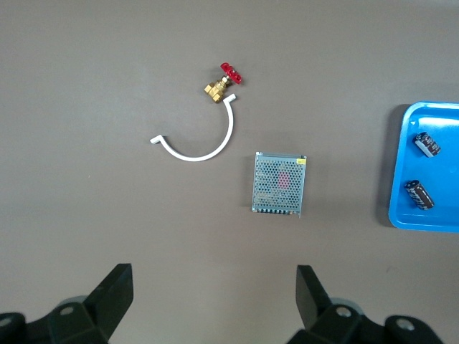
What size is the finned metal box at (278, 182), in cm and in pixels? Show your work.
Physical size: about 12.2 cm
Edge pixels: (276, 212), (281, 154)
Size in pixels = sqrt((281 - 276)^2 + (212 - 154)^2) = 58 px
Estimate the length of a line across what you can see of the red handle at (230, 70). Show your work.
Physical size: about 5.0 cm
Edge pixels: (223, 63), (241, 82)
Size in pixels = sqrt((241 - 223)^2 + (82 - 63)^2) = 26 px
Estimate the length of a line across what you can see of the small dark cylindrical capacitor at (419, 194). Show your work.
Physical size: about 6.8 cm
Edge pixels: (410, 181), (428, 208)
Size in pixels = sqrt((428 - 410)^2 + (208 - 181)^2) = 32 px
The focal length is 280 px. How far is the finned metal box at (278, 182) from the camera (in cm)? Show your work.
Depth = focal length * physical size / size in pixels = 280 * 12.2 / 58 = 58.9 cm
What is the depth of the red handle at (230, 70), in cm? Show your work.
Depth = focal length * physical size / size in pixels = 280 * 5.0 / 26 = 53.8 cm
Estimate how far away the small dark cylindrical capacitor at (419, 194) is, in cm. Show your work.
Depth = focal length * physical size / size in pixels = 280 * 6.8 / 32 = 59.5 cm
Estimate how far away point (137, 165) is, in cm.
60.8
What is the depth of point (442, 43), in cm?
55.4
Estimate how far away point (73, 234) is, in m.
0.637
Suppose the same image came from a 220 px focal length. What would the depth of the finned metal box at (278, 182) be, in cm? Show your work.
Depth = focal length * physical size / size in pixels = 220 * 12.2 / 58 = 46.3 cm
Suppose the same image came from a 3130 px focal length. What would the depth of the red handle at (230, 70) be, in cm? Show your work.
Depth = focal length * physical size / size in pixels = 3130 * 5.0 / 26 = 601.9 cm
